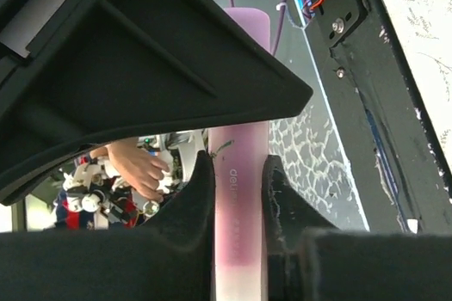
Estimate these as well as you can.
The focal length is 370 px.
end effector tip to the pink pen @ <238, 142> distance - 0.9 in
